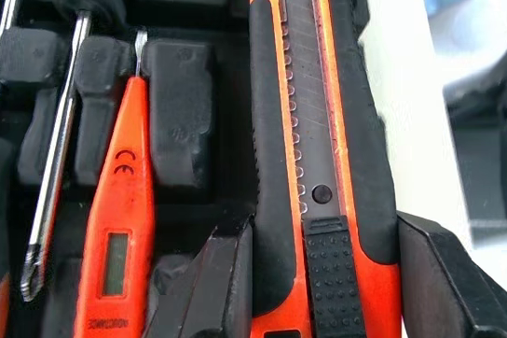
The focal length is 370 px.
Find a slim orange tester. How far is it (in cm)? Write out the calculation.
Pixel: (113, 261)
Edge pixels: (88, 228), (152, 236)
Size in pixels = sqrt((152 - 88)^2 + (236 - 228)^2) = 64 px
Physical size ≈ 1.7 cm
Depth = focal length * physical size / size in pixels = 370 * 1.7 / 64 = 9.8 cm
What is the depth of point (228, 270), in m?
0.073
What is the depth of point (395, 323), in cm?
9.0
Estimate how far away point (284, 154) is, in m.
0.103
